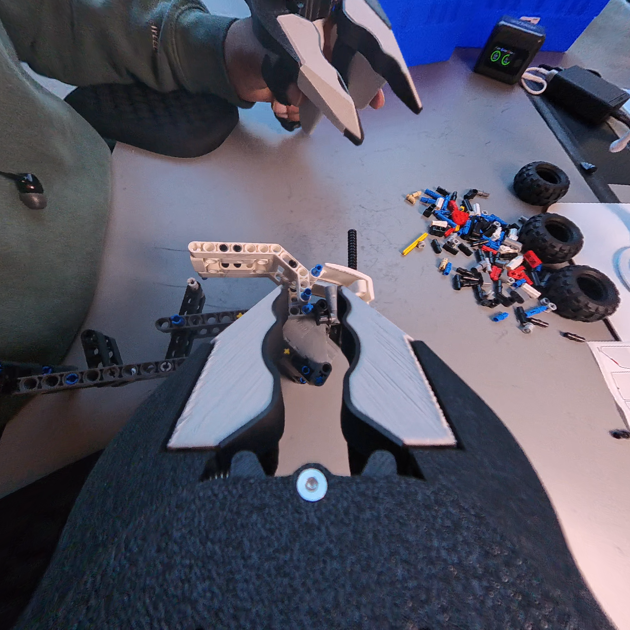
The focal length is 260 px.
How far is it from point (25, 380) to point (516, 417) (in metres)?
0.315

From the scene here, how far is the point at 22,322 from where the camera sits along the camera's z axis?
0.166 m

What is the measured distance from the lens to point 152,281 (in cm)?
22.4

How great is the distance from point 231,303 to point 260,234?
7.7 cm

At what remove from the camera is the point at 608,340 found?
9.74 inches

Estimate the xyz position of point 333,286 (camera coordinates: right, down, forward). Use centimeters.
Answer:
(1.2, -1.7, 16.3)

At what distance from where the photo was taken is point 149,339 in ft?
0.667

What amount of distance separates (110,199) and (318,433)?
288 millimetres

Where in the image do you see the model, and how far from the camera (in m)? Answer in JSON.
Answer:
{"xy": [271, 272], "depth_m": 0.173}

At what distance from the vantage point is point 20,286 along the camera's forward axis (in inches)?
6.53

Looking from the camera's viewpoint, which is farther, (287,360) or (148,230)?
(148,230)

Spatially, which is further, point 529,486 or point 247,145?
point 247,145

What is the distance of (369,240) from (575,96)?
0.461m

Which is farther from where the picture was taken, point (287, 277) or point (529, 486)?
point (287, 277)

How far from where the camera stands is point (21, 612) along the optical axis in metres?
0.124

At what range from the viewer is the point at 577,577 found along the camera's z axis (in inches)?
1.74

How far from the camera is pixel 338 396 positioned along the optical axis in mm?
201

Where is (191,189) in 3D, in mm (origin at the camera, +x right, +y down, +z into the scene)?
(-127, -129, 271)
